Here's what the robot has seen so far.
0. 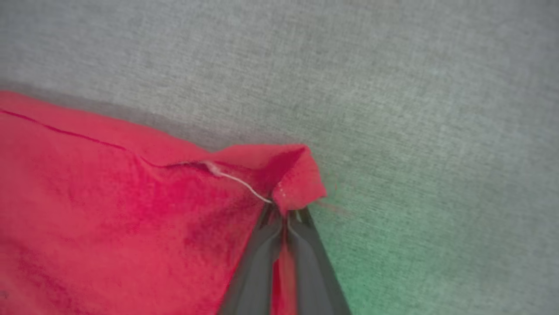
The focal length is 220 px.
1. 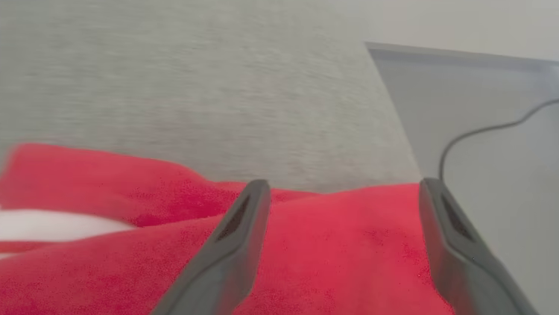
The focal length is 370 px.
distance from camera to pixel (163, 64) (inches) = 9.1
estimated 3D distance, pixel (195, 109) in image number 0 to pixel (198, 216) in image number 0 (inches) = 1.9
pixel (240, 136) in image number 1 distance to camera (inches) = 8.7
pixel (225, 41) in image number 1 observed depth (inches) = 10.1
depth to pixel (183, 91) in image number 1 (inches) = 8.9
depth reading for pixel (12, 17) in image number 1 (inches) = 8.6
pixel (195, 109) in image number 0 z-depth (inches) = 4.0
